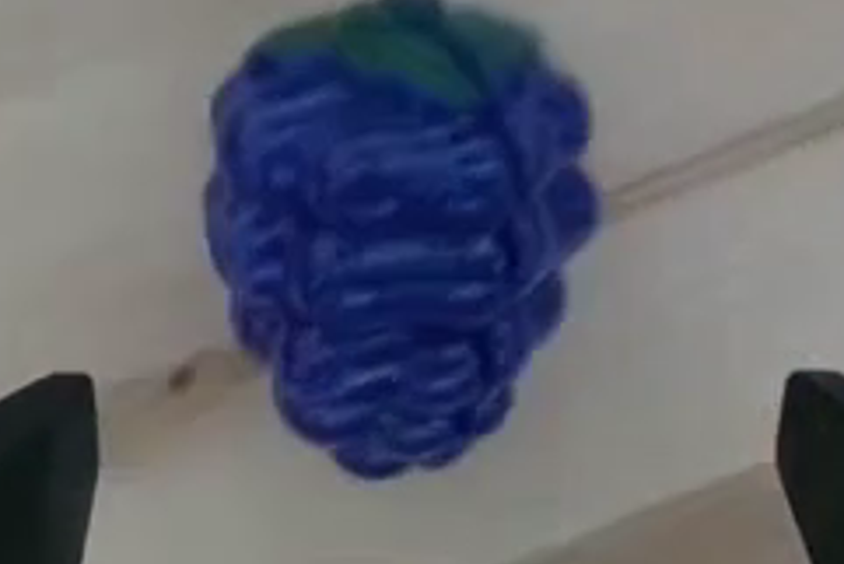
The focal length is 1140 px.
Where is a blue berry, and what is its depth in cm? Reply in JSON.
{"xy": [404, 225], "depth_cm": 12.5}
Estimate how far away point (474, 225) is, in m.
0.12
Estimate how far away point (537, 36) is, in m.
0.17
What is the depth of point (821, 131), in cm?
16.8
